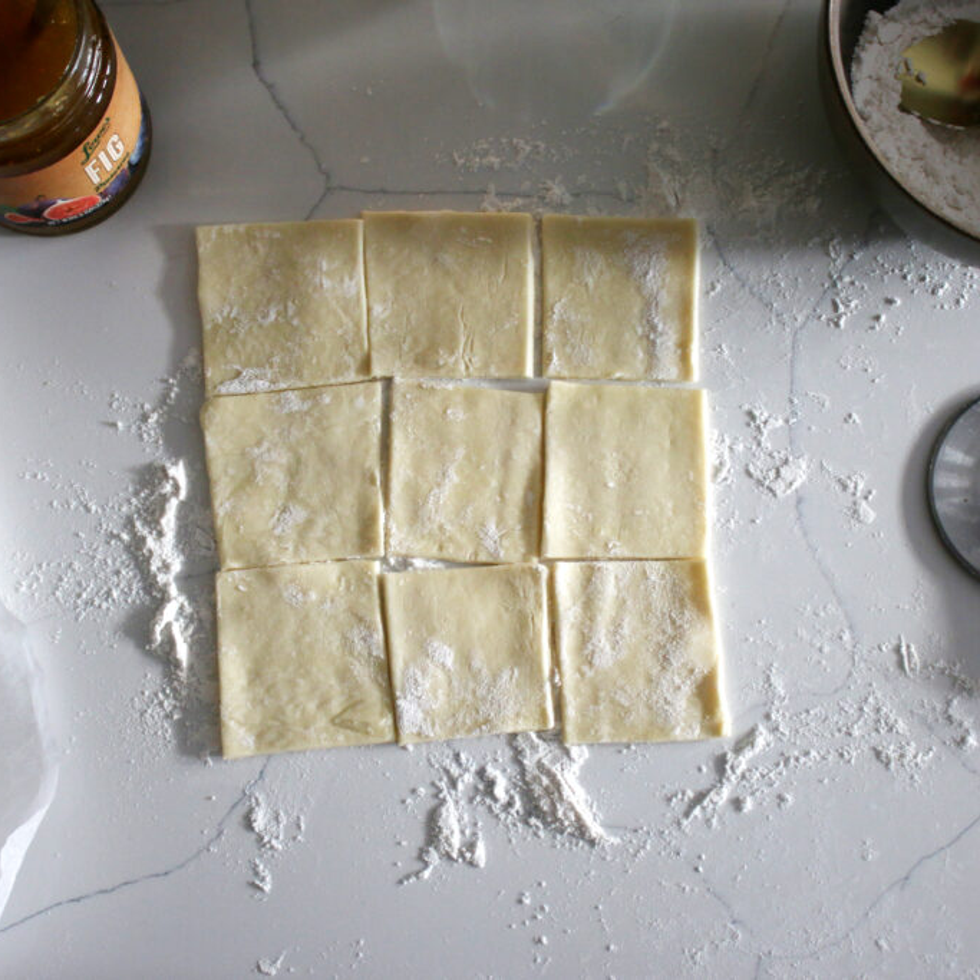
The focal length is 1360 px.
Query: How wide do my fingers need to spread to hold the square of dough at <302, 659>, in centimeters?
Result: 7.3 centimetres
Query: Give me the range from the camera to the square of dough at <302, 659>. (Unit: centimeters)
Result: Depth: 54.0 centimetres.
